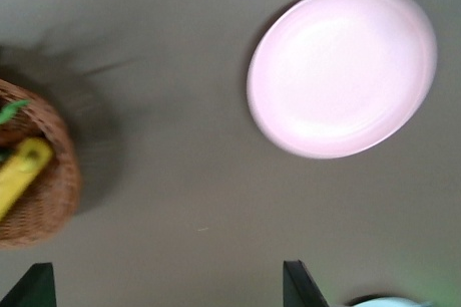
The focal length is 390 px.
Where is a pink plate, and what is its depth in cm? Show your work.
Pixel: (343, 70)
Edges: (272, 141), (412, 0)
Span in pixels = √((412 − 272)² + (141 − 0)²) = 199 px
Real span ≈ 21.2 cm
Depth = focal length × real span ÷ span in pixels = 390 × 21.2 ÷ 199 = 41.5 cm
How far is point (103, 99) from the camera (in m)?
0.466
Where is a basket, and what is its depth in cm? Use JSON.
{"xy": [48, 203], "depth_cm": 49.4}
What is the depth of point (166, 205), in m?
0.535
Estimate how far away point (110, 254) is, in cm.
58.0
